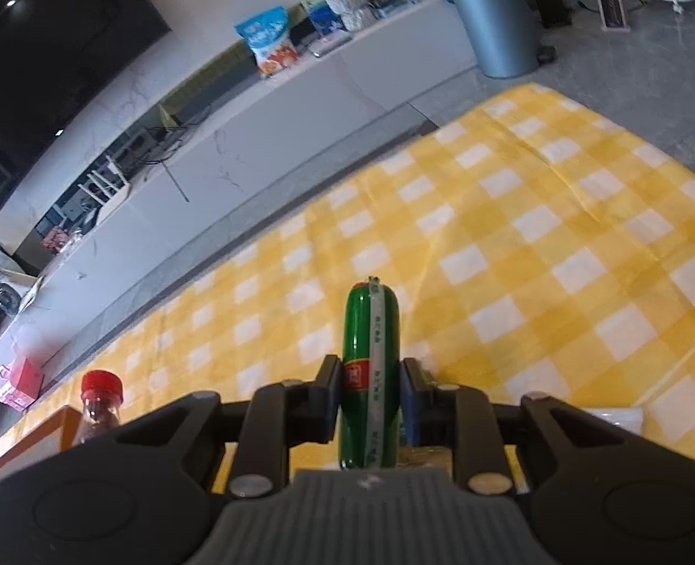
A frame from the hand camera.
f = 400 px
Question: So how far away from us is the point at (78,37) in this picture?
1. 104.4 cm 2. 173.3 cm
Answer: 1.

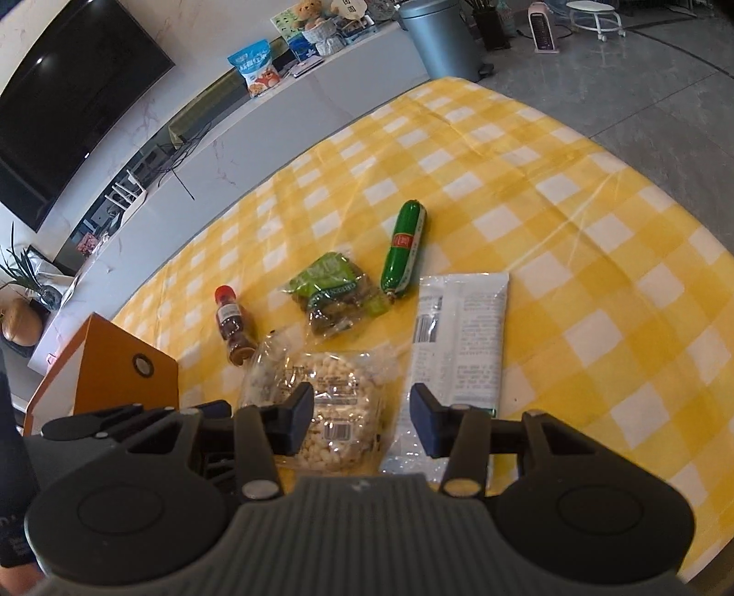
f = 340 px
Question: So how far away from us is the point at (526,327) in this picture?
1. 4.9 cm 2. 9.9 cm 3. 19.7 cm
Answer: 3.

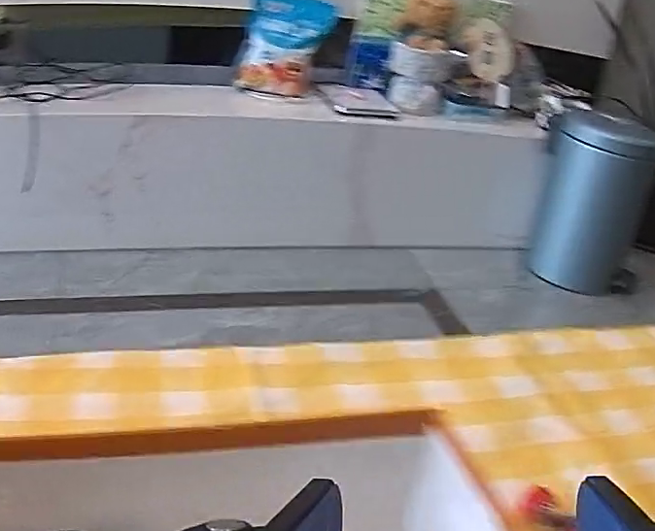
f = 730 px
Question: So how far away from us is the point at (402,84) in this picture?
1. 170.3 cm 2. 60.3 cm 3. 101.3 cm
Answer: 1.

